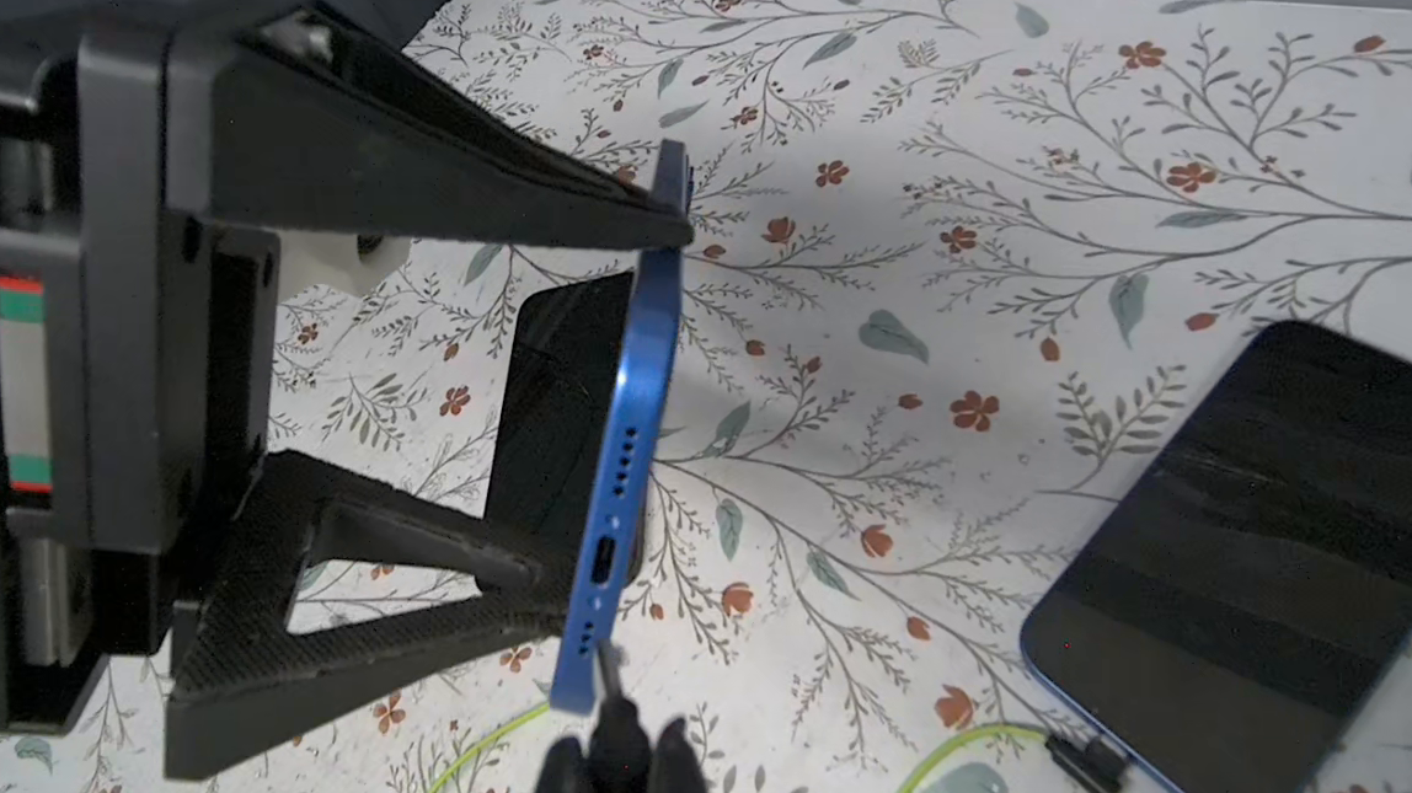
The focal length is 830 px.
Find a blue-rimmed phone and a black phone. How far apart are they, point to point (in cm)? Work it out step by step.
Blue-rimmed phone: pixel (656, 299), depth ≈ 12.5 cm
Black phone: pixel (1221, 627), depth ≈ 23.7 cm
Offset in the image plane ≈ 18.7 cm
Depth offset = 23.7 - 12.5 = 11.2 cm
Total distance = √(offset in the image plane² + depth offset²) = √(18.7² + 11.2²) = 21.8 cm
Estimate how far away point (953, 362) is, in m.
0.321
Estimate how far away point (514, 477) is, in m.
0.357
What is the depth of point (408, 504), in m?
0.182
